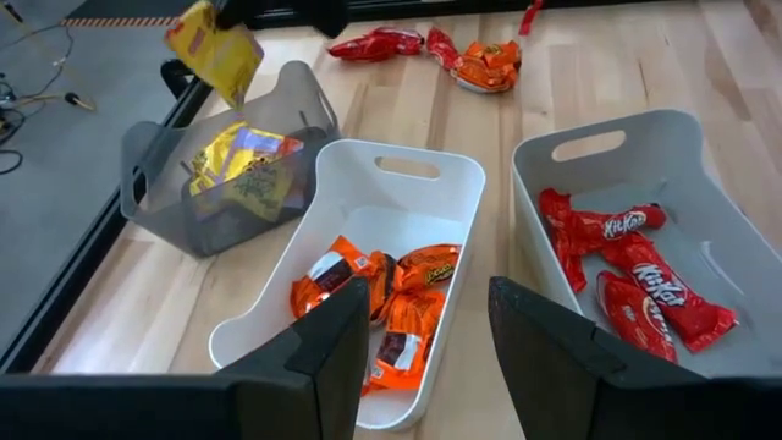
Tell me whether the jaws would still fall short of the white tray at x=397, y=212 once pushed 60 centimetres along their axis.
Answer: no
L/R offset to the red candy wrapper at x=701, y=319 from the tips?
Answer: 19.5 centimetres to the right
Sideways distance, fingertips to the white tray at x=397, y=212?
Answer: 0.8 centimetres to the left
how far away is the red candy wrapper at x=701, y=319 from the camera in this shot
Answer: around 26.1 centimetres
